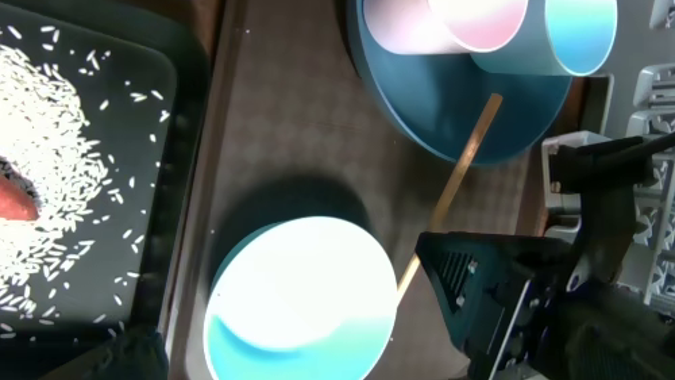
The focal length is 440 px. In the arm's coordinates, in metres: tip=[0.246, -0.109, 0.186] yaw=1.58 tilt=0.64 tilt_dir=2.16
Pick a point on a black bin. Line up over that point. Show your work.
Black bin: pixel (161, 219)
Going straight down, the gripper lands at: (193, 215)
Error right in the picture ≈ -0.017 m
Error up in the picture ≈ -0.002 m
Picture right, in the arm's axes = (cos(yaw), sin(yaw)) = (cos(1.58), sin(1.58)) = (-0.009, 1.000)
Picture up, in the arm's axes = (-sin(yaw), cos(yaw)) = (-1.000, -0.009)
Move = error right * picture right + error up * picture up = -0.017 * (-0.009, 1.000) + (-0.002) * (-1.000, -0.009) = (0.002, -0.017) m
Goal = tip + move = (0.246, -0.109) + (0.002, -0.017) = (0.248, -0.126) m
Distance to move = sqrt(0.002^2 + (-0.017)^2) = 0.017 m
Lined up already (within 0.02 m)? 0.017 < 0.02, so yes
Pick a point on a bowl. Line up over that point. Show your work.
Bowl: pixel (301, 313)
Going straight down, the gripper lands at: (193, 215)
Error right in the picture ≈ 0.067 m
Error up in the picture ≈ -0.074 m
Picture right, in the arm's axes = (cos(yaw), sin(yaw)) = (cos(1.58), sin(1.58)) = (-0.009, 1.000)
Picture up, in the arm's axes = (-sin(yaw), cos(yaw)) = (-1.000, -0.009)
Move = error right * picture right + error up * picture up = 0.067 * (-0.009, 1.000) + (-0.074) * (-1.000, -0.009) = (0.073, 0.068) m
Goal = tip + move = (0.246, -0.109) + (0.073, 0.068) = (0.319, -0.041) m
Distance to move = sqrt(0.073^2 + 0.068^2) = 0.100 m
Lined up already (within 0.02 m)? 0.100 >= 0.02, so no
